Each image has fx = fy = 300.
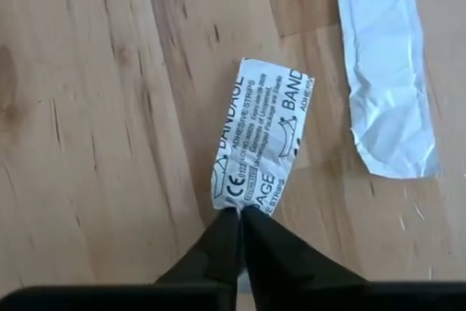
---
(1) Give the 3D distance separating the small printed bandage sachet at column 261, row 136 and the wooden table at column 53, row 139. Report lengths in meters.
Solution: approx 0.058 metres
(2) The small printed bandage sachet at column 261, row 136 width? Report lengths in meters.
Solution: Around 0.021 metres, I'd say.
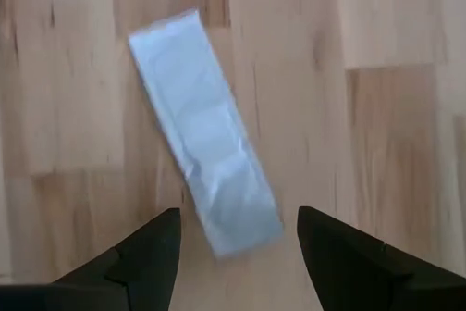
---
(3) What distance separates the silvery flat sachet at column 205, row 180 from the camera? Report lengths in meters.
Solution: About 0.112 metres.
